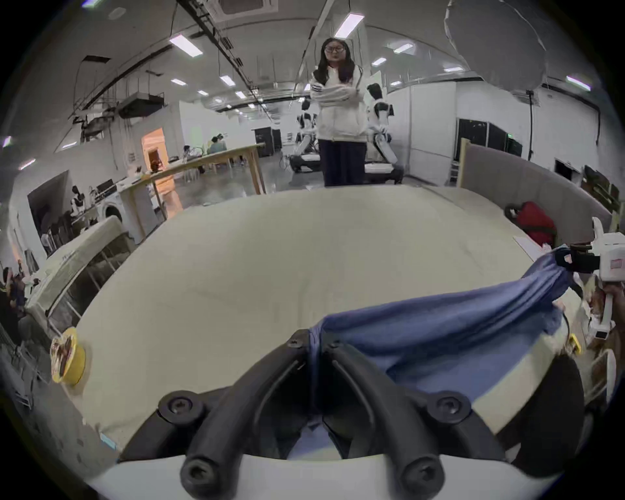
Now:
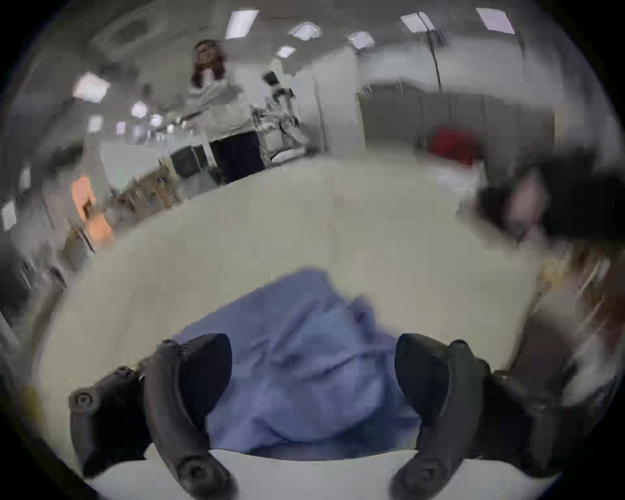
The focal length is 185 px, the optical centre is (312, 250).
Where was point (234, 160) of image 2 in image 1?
[341, 165]
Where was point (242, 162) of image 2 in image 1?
[348, 170]
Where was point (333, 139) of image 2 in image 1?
[416, 163]
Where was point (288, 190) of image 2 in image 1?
[410, 222]
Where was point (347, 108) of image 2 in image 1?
[438, 134]
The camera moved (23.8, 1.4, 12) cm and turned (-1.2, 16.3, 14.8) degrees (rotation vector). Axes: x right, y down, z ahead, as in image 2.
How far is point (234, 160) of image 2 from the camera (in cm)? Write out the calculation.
Same point in image 1: (341, 165)
Lens distortion: too large to triangulate
Depth ~ 114.3 cm
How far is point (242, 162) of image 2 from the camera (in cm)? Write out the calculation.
Same point in image 1: (348, 170)
Lens distortion: too large to triangulate
Depth ~ 117.1 cm
